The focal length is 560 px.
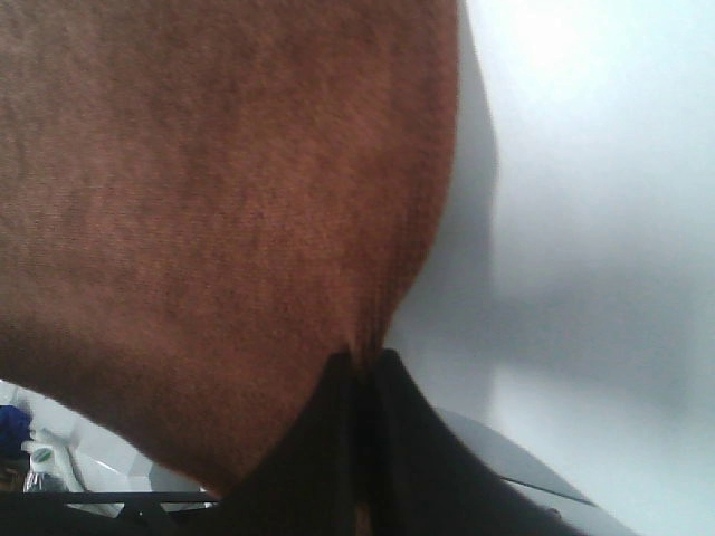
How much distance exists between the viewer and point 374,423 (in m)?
0.10

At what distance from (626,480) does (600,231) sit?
0.206ft

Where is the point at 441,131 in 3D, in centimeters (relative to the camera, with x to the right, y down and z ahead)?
(1.9, -2.6, 12.4)

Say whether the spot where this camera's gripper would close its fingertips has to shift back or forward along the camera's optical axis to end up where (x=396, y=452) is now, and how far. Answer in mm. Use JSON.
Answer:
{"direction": "back", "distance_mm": 41}

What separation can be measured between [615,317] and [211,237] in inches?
4.38

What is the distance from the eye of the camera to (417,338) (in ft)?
0.51

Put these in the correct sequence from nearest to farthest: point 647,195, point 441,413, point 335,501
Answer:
point 335,501
point 647,195
point 441,413

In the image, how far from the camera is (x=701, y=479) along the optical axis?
0.410 ft

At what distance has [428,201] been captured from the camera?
0.13m

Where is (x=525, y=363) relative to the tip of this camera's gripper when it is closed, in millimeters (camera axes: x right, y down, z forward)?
(41, -3, 19)

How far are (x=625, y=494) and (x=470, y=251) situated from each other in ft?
0.23

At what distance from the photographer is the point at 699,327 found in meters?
0.11

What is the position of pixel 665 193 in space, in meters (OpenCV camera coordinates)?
(0.060, -0.011, 0.109)

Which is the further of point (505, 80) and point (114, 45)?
point (114, 45)

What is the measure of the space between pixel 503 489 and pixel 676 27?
3.31 inches

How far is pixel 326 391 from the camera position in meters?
0.10

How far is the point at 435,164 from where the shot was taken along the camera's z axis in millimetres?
128

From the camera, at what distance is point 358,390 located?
0.334 feet

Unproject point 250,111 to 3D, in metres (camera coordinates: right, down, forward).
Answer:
(-0.028, -0.037, 0.149)

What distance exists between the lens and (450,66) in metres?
0.12

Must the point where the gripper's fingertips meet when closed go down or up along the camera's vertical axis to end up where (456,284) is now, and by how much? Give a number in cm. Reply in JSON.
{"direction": "up", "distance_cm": 2.2}

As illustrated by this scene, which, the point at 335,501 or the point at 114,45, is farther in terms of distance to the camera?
the point at 114,45

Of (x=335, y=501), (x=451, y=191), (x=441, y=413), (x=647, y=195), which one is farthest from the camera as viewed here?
(x=441, y=413)

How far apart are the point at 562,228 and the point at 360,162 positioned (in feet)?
0.16

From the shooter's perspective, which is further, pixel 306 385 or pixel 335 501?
pixel 306 385

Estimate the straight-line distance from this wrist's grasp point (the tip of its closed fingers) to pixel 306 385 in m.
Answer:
0.05

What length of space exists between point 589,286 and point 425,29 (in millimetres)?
66
